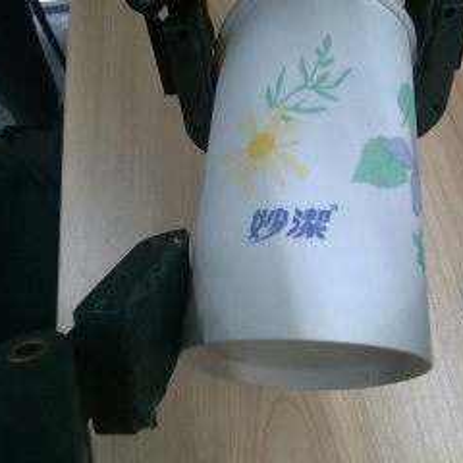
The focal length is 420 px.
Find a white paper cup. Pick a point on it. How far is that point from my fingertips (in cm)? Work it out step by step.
Where the fingertips would meet: at (327, 255), depth ≈ 11.2 cm
White paper cup: at (307, 313), depth ≈ 6.7 cm
Forward = object depth - fingertip depth = 6.7 - 11.2 = -4.5 cm
Right of the fingertips ≈ -0.7 cm
Down from the fingertips ≈ 0.7 cm
Straight-line distance = sqrt(forward^2 + right^2 + down^2) = sqrt((-4.5)^2 + (-0.7)^2 + 0.7^2) = 4.6 cm
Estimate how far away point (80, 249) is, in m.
0.212
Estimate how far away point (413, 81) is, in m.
0.123
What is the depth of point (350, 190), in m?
0.075
